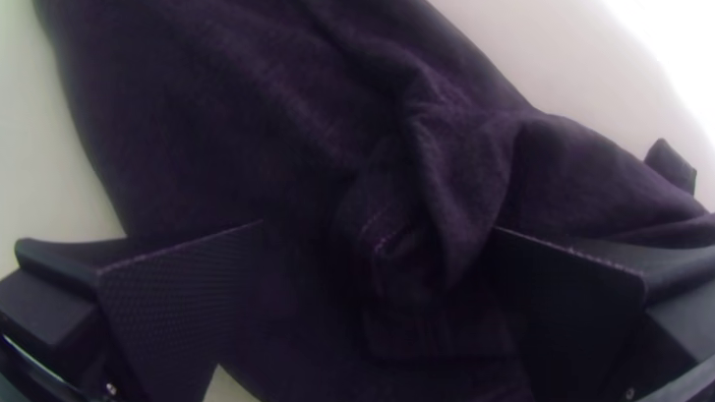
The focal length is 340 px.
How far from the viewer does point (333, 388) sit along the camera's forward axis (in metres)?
0.11

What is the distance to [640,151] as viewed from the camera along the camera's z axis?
152 mm

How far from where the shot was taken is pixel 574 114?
0.492ft

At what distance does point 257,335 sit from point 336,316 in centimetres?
2.9

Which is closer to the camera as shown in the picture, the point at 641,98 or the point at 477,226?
the point at 477,226

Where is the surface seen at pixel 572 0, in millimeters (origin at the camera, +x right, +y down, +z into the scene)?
(141, -124, 157)

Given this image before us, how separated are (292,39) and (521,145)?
0.09m

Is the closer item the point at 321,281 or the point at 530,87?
the point at 321,281

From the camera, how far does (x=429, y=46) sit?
0.11 metres

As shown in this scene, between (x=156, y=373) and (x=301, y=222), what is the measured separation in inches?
2.57

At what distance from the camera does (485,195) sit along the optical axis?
90 mm

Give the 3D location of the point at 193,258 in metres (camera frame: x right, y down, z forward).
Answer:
(-0.036, 0.014, 0.068)

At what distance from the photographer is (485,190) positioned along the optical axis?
0.09 metres

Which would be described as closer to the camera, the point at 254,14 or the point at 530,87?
the point at 254,14

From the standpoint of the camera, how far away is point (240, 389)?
131 millimetres

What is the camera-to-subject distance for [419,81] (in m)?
0.10

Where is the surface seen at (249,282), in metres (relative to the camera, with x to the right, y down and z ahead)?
(-0.033, 0.026, 0.099)

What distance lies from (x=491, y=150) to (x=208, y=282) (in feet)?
0.27

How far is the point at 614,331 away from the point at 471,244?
4.9 cm

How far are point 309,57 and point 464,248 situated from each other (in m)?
0.08

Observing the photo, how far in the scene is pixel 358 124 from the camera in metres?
0.11
